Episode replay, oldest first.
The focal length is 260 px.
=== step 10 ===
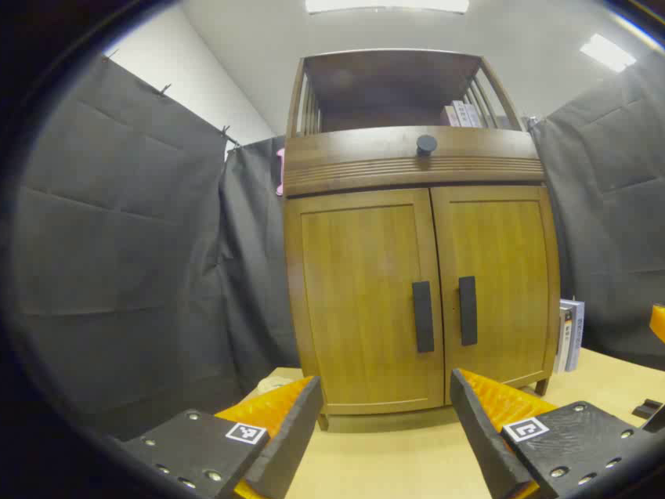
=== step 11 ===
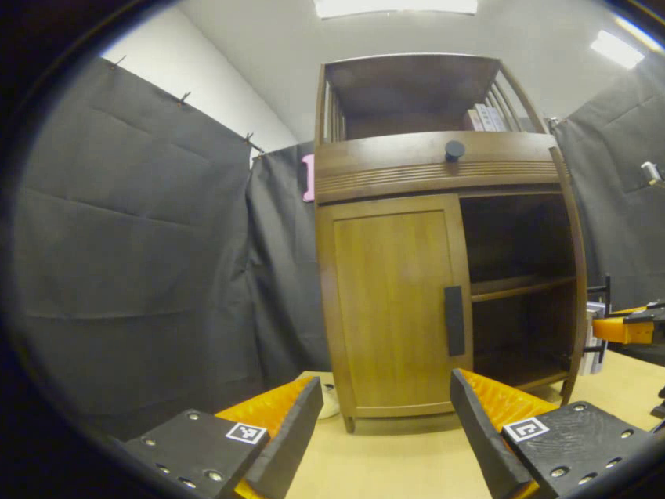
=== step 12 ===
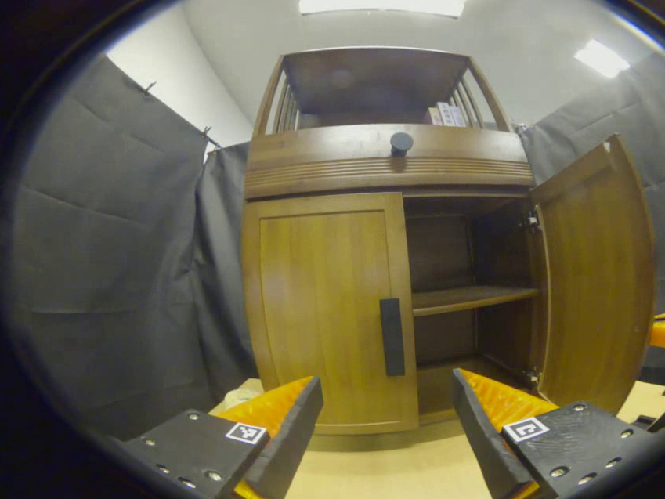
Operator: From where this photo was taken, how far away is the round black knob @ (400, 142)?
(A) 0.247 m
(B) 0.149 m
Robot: B
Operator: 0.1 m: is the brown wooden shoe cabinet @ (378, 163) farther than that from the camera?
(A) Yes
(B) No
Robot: A
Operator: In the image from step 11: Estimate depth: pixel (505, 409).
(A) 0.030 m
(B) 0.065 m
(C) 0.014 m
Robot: B
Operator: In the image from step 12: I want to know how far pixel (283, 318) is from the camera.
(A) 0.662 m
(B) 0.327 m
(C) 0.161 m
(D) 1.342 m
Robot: C
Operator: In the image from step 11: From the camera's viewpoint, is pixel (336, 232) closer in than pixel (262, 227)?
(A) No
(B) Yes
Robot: B
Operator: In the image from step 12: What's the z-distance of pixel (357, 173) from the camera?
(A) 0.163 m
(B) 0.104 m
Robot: A
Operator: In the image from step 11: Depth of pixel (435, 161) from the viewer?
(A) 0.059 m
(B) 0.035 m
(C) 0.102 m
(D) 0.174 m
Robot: D
